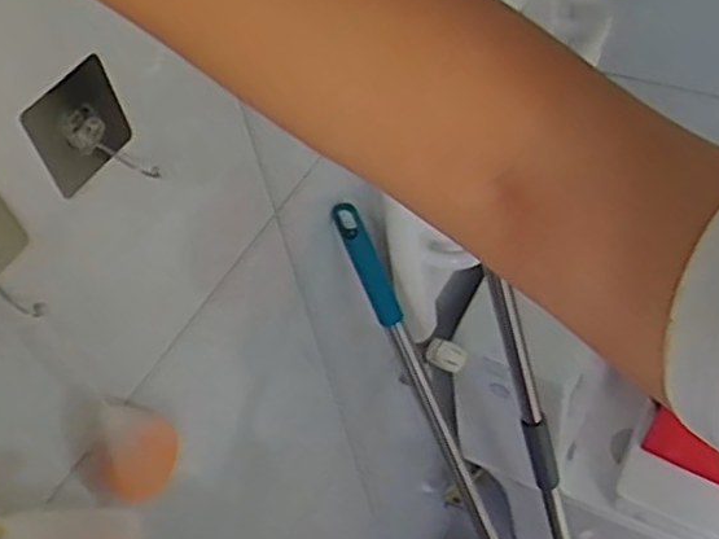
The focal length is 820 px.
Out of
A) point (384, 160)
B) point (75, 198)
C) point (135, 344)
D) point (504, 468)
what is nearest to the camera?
point (384, 160)

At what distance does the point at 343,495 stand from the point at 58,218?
1.175 m

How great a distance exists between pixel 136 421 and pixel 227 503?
1111 mm

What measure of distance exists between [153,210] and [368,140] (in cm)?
30.2

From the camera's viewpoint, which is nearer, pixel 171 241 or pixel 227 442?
pixel 171 241

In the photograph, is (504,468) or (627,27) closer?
(504,468)

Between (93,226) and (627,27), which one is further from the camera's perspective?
(627,27)

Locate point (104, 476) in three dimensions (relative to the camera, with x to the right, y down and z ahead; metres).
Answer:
(-0.182, 0.148, 0.593)

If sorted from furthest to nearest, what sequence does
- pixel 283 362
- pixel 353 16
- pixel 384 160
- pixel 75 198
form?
pixel 283 362, pixel 75 198, pixel 384 160, pixel 353 16

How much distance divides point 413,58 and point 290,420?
4.575 feet

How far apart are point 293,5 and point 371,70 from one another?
0.105ft

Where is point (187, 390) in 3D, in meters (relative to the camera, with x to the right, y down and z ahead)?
(-0.333, 0.236, 1.604)

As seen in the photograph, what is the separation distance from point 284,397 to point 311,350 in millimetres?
118

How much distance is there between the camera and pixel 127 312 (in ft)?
1.864

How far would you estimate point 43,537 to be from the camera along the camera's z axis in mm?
511

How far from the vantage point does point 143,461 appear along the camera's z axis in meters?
0.607

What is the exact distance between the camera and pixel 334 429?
1588 millimetres

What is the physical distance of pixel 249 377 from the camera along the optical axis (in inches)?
63.27

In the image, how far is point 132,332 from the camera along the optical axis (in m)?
0.578

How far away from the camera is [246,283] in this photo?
153.9cm

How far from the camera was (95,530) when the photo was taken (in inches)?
21.10

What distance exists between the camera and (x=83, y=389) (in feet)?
1.814

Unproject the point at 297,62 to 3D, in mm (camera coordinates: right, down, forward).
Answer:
(-21, -70, 279)
